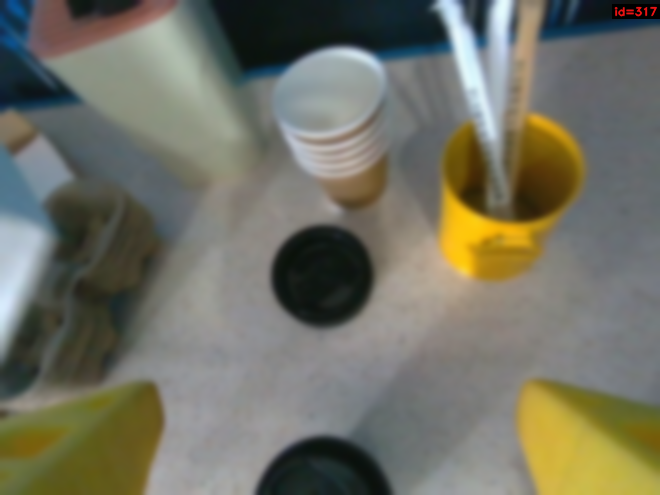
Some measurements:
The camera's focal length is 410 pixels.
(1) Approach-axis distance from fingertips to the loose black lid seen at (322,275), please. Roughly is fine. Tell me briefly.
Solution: Something like 256 mm.
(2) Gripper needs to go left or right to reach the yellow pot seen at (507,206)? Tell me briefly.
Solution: Should be right.
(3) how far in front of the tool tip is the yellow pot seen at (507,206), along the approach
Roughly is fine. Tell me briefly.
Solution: Approximately 234 mm.
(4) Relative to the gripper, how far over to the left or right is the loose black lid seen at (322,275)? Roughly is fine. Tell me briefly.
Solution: 11 mm to the left, more or less.
